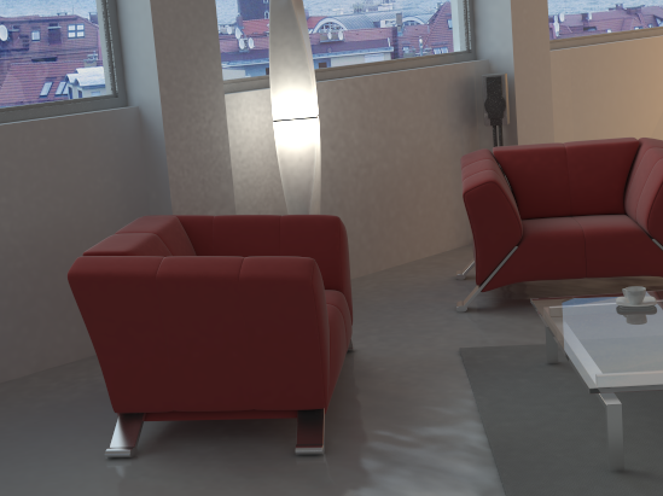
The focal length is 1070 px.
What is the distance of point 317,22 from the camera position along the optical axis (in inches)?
248

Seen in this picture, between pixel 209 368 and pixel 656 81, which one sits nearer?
pixel 209 368

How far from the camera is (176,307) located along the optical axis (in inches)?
152

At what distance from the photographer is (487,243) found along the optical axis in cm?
547

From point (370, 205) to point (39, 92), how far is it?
2.26m

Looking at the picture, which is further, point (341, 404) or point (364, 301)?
point (364, 301)

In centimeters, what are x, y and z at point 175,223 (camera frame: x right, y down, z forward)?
(-69, -11, 467)

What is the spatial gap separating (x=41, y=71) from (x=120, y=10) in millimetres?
527

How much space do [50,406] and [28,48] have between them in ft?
5.65

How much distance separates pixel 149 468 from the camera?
3827mm

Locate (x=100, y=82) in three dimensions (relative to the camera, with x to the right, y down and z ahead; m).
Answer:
(-1.17, -0.84, 5.32)

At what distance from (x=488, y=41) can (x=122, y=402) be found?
415 cm

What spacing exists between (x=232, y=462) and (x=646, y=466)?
1.39 meters

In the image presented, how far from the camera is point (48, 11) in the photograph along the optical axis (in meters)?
5.08

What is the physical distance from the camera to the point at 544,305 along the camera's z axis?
14.7 ft

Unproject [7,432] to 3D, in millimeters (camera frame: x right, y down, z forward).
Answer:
(-1315, 752, 4287)

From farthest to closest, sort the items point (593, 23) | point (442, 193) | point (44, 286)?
1. point (593, 23)
2. point (442, 193)
3. point (44, 286)

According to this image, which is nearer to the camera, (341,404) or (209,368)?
(209,368)

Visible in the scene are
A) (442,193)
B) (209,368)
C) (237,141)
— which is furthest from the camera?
(442,193)

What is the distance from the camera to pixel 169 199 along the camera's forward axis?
17.4 feet

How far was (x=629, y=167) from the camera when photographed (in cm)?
599

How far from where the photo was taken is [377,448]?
3.88 m

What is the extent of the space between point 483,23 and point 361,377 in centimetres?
335
